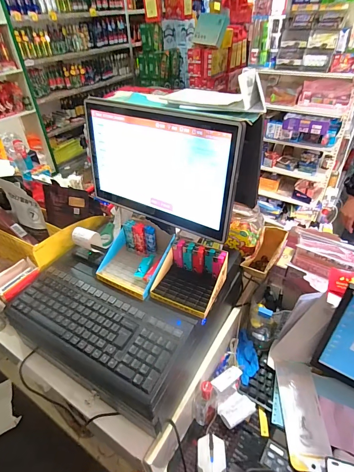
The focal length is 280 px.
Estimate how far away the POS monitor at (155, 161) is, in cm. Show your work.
Endpoints: (89, 141), (239, 171)
Actual span ≈ 33.0 cm
Span in the image = √((239 - 89)² + (171 - 141)²) = 153 px
Depth = focal length × actual span / span in the image = 280 × 33.0 / 153 = 60.4 cm
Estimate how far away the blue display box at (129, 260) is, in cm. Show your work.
Endpoints: (151, 221), (118, 289)
Actual span ≈ 17.2 cm
Span in the image = √((151 - 118)² + (289 - 221)²) = 76 px
Depth = focal length × actual span / span in the image = 280 × 17.2 / 76 = 63.4 cm
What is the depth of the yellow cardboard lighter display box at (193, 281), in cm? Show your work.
Endpoints: (205, 245), (177, 309)
Actual span ≈ 14.7 cm
Span in the image = √((205 - 177)² + (309 - 245)²) = 70 px
Depth = focal length × actual span / span in the image = 280 × 14.7 / 70 = 58.8 cm
